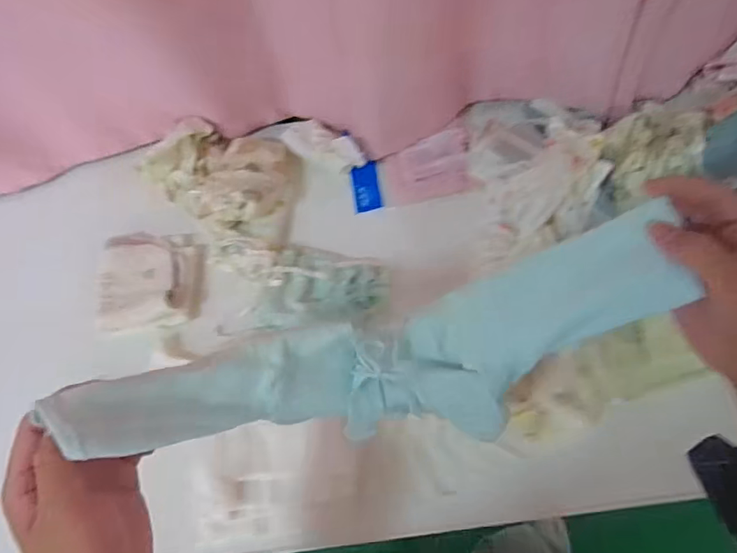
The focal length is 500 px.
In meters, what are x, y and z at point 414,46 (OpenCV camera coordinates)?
(0.062, -0.309, 0.672)

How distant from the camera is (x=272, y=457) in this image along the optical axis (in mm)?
561

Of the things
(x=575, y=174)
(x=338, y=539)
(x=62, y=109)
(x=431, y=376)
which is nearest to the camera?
(x=431, y=376)

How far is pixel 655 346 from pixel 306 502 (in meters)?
0.44

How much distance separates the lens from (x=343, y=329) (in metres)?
0.39

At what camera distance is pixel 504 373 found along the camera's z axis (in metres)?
0.41

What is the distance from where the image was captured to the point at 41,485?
0.30 m

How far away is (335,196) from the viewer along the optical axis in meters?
0.72

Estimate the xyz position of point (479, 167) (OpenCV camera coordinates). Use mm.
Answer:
(157, -153, 704)

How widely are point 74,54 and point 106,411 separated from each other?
56.2 centimetres

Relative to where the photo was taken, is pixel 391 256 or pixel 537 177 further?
pixel 391 256

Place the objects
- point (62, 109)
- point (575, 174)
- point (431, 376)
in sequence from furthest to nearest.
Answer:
point (62, 109)
point (575, 174)
point (431, 376)

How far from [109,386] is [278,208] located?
1.361 ft

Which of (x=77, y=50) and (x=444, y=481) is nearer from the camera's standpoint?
(x=444, y=481)

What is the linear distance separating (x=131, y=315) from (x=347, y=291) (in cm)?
28.6

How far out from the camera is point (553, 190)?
0.60 meters

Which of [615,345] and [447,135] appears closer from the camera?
[615,345]

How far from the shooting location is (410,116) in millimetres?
734

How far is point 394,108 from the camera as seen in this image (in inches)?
28.68

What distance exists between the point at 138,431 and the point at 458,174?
540 millimetres

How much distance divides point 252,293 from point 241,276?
2.8 cm

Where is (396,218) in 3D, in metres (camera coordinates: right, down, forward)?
(0.042, -0.086, 0.735)

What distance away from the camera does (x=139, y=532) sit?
13.35 inches
